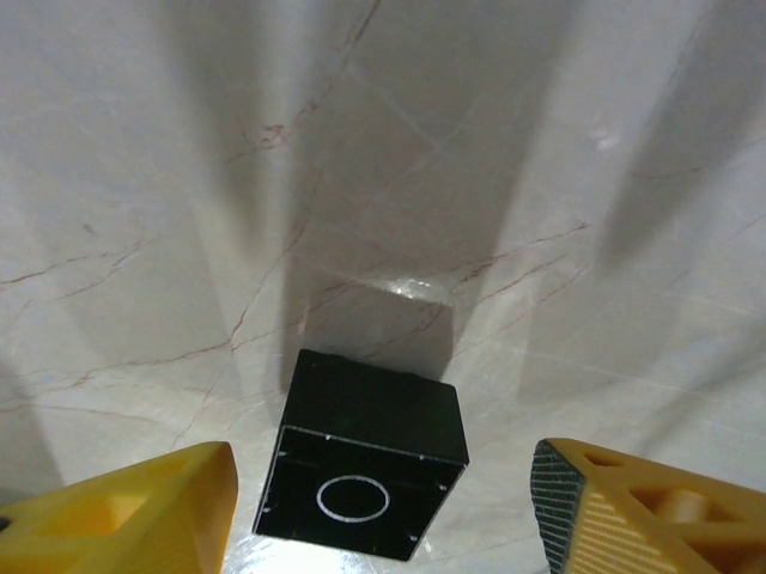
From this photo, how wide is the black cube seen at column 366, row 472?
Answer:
about 3.1 cm
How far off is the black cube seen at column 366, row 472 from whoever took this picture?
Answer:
about 8.0 cm
